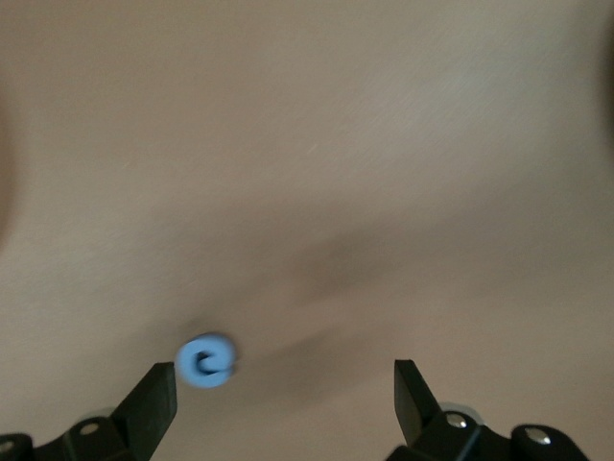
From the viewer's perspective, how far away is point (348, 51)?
0.666 feet

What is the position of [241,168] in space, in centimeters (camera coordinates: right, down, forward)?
(-3.9, -3.6, 21.3)

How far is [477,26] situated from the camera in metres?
0.20

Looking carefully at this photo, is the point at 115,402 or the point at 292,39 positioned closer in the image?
the point at 292,39

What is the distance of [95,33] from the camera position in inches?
8.19

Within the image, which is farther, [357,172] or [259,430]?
[259,430]

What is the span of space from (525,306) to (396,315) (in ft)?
0.24

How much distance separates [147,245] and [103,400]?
10.6cm

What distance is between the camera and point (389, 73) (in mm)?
203

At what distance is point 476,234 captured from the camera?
211 millimetres

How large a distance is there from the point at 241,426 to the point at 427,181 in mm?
187

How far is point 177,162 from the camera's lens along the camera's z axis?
0.703 ft

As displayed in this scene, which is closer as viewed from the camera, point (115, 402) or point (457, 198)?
point (457, 198)

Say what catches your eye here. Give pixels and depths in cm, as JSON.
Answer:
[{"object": "blue C-like letter", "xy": [206, 360], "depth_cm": 22.3}]

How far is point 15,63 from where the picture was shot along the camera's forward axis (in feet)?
0.70

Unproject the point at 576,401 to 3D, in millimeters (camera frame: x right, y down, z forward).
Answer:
(158, 101, 218)

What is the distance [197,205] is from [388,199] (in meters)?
0.11

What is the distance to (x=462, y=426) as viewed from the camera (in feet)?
0.33
